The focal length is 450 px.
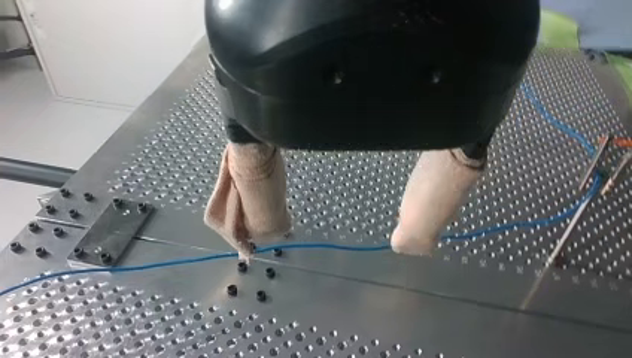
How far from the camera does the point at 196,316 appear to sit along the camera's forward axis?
1.439 ft

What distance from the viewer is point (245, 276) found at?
1.558ft

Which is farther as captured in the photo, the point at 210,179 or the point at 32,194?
the point at 32,194

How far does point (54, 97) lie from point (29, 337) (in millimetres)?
1819

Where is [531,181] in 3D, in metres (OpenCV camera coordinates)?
(0.289, -0.016, 0.624)

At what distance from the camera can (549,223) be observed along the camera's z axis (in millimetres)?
562

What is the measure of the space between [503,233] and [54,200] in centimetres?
53.8

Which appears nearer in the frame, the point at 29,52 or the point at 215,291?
the point at 215,291

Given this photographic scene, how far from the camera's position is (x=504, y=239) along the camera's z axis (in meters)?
0.54

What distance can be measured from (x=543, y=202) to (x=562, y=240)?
0.11 meters

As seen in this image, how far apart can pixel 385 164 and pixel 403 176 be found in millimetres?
33

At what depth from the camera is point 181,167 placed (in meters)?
0.60

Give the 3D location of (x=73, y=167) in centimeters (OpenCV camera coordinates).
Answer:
(-86.9, -8.9, 159.8)

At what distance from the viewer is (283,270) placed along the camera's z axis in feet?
1.59

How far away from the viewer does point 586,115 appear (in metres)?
0.76

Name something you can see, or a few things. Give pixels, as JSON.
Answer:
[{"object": "blue cable", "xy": [328, 246]}]

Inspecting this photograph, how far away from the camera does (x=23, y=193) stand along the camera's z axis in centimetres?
156.0

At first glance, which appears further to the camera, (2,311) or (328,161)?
(328,161)
